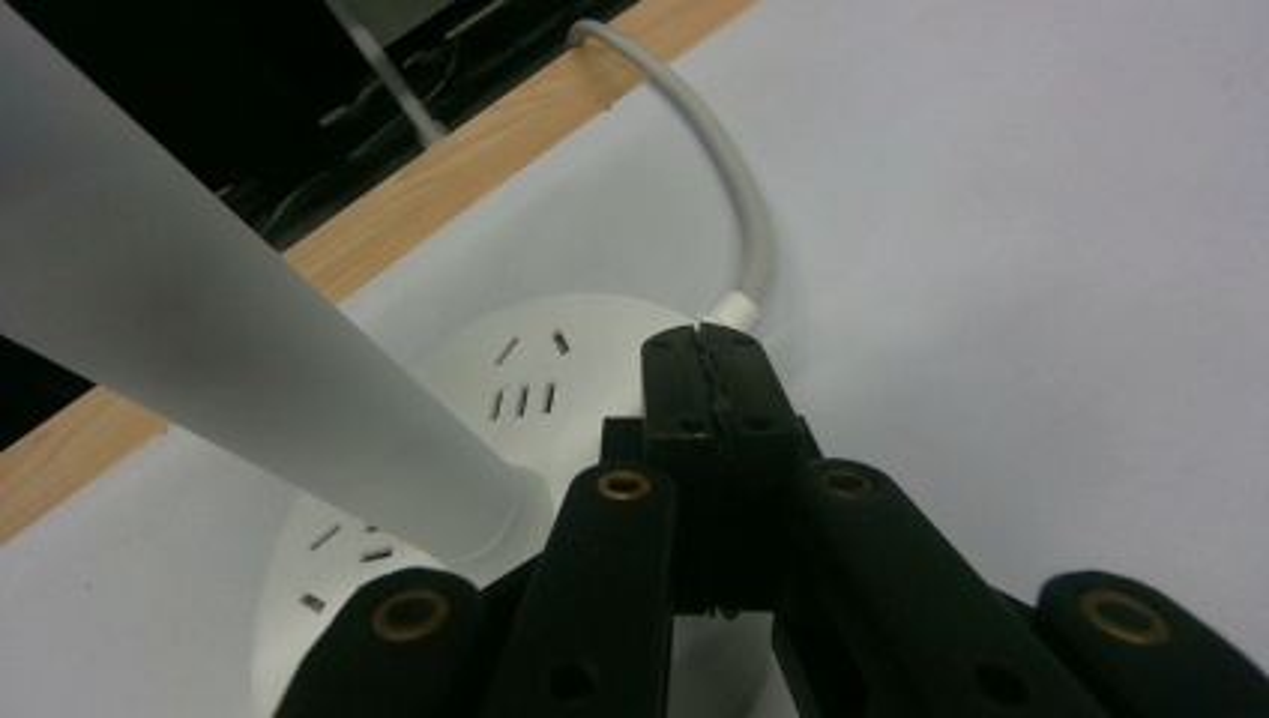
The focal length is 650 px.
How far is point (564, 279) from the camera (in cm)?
20.4
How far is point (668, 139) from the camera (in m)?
0.222
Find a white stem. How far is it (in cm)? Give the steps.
Location: (225, 345)
Endpoints: (151, 407), (283, 259)
Size in the image = sqrt((283 - 151)^2 + (407 - 259)^2) = 198 px
True size ≈ 2.1 cm
Depth = focal length * true size / size in the image = 650 * 2.1 / 198 = 6.9 cm
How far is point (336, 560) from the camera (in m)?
0.134
